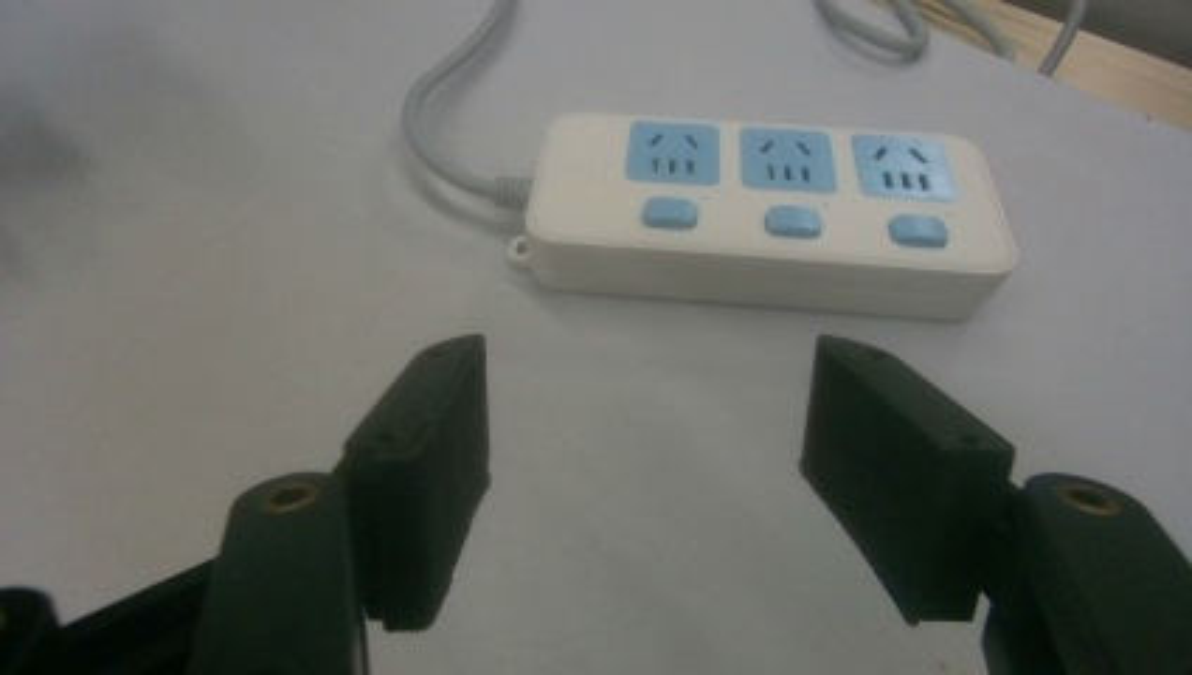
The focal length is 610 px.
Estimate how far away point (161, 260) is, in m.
0.243
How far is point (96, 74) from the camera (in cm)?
31.2
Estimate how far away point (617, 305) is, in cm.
22.7
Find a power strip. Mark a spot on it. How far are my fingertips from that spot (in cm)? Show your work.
Where the fingertips would meet: pixel (643, 373), depth ~ 11.2 cm
Power strip: pixel (718, 212), depth ~ 21.2 cm
Ahead = object depth - fingertip depth = 21.2 - 11.2 = 10.0 cm
Right of the fingertips ~ 3.4 cm
Down from the fingertips ~ -5.0 cm
Straight-line distance = sqrt(ahead**2 + right**2 + down**2) = sqrt(10.0**2 + 3.4**2 + (-5.0)**2) = 11.7 cm
